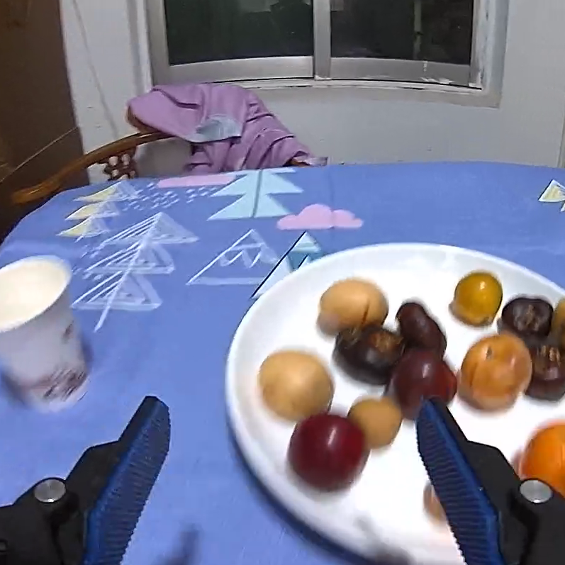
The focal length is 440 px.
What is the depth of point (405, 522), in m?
0.187
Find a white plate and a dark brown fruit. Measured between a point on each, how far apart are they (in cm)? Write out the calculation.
White plate: at (378, 517), depth ≈ 19.0 cm
Dark brown fruit: at (367, 354), depth ≈ 25.4 cm
Difference across the image ≈ 7.3 cm
Depth difference = 25.4 − 19.0 = 6.4 cm
Distance = √(difference across the image² + depth difference²) = √(7.3² + 6.4²) = 9.7 cm
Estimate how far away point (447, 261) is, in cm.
33.4
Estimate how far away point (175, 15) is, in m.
1.191
